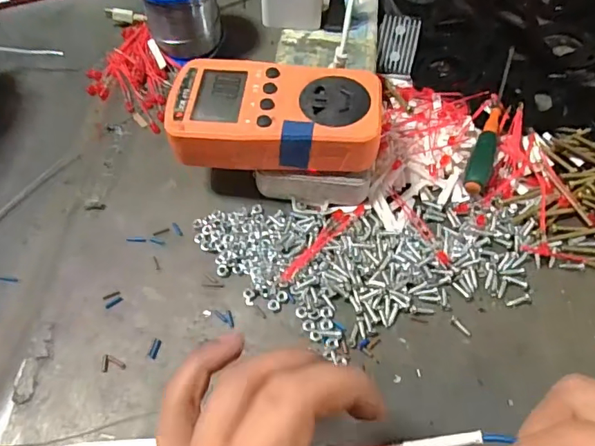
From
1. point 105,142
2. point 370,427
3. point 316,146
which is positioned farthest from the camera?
point 105,142

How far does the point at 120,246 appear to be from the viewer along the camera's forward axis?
0.31 meters

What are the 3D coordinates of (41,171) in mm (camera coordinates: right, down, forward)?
(-181, -37, 343)

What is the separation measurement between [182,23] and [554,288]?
1.089 ft

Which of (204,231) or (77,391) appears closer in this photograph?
(77,391)

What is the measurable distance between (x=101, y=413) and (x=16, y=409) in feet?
0.14

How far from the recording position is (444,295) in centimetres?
29.2

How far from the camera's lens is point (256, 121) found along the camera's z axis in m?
0.28

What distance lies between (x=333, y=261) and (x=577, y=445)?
16.5 centimetres

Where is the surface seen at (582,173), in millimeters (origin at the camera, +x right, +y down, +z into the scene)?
(199, -34, 337)

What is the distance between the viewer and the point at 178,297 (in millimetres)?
291

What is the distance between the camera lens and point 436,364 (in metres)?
0.27

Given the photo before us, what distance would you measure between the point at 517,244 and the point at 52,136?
0.34 metres

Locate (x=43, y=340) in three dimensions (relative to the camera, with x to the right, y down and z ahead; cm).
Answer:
(-14.5, 6.7, 27.5)

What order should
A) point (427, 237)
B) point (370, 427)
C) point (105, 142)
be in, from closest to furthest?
point (370, 427) < point (427, 237) < point (105, 142)

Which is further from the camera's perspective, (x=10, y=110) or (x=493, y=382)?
(x=10, y=110)

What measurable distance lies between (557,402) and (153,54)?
36.5 centimetres

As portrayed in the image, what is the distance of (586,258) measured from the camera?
30.9 centimetres

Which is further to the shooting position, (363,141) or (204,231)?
(204,231)

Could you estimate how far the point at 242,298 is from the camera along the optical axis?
0.29 meters

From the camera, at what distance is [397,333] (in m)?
0.28

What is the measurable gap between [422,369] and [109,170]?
0.25 metres

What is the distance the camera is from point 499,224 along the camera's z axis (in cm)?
31.7
